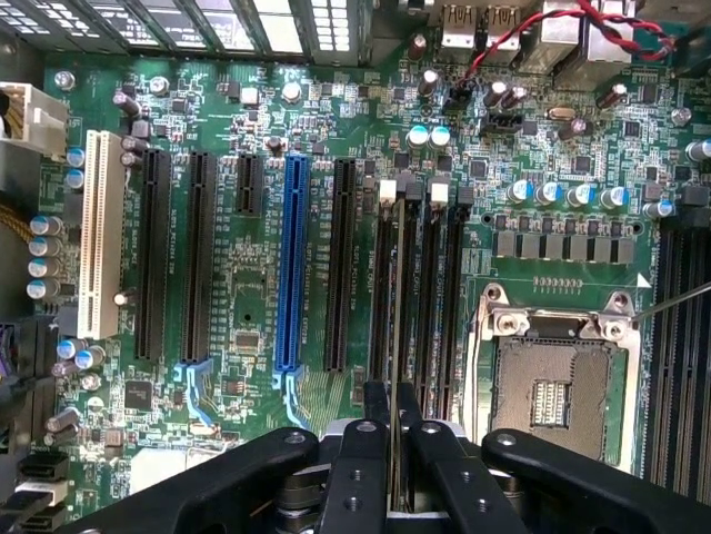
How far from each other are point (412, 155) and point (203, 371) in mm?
130

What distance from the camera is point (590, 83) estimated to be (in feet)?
0.602

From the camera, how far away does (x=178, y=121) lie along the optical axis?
0.629ft

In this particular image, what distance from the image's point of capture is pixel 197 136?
19.2cm

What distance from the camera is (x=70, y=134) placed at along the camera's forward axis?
191mm

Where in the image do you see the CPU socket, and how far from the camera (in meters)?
[556,391], 0.191 meters

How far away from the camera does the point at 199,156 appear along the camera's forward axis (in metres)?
0.183

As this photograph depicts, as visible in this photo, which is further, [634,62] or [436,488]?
[634,62]

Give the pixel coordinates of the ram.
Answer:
(396, 334)

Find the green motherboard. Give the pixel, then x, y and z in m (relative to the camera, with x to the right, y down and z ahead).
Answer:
(256, 300), at (-0.043, 0.013, 0.193)

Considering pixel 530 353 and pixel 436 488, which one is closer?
pixel 436 488

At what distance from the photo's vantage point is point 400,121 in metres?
0.191

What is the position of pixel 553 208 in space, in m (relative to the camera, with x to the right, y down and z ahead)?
(0.087, -0.028, 0.191)

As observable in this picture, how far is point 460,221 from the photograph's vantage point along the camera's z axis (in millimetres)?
183

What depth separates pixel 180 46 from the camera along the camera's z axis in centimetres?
18.3

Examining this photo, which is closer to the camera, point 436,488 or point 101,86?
point 436,488

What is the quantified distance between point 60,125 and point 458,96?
16.6 centimetres

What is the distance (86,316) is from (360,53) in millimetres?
157

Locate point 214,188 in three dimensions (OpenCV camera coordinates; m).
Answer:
(-0.061, -0.036, 0.191)

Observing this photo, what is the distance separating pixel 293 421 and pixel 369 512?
0.352ft
